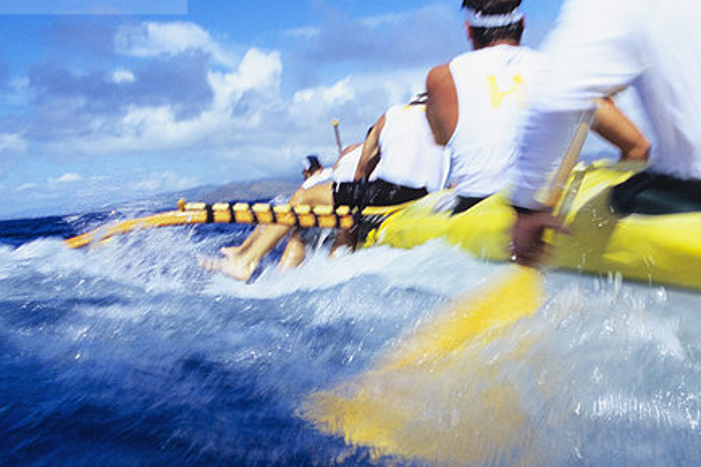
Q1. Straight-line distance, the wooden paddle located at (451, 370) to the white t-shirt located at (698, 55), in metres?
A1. 0.85 metres

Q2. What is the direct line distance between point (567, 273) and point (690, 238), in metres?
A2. 0.33 metres

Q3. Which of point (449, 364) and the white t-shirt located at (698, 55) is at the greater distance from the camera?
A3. point (449, 364)

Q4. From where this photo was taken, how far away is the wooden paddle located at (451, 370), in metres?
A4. 1.58 metres

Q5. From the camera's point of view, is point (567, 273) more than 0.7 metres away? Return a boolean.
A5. true

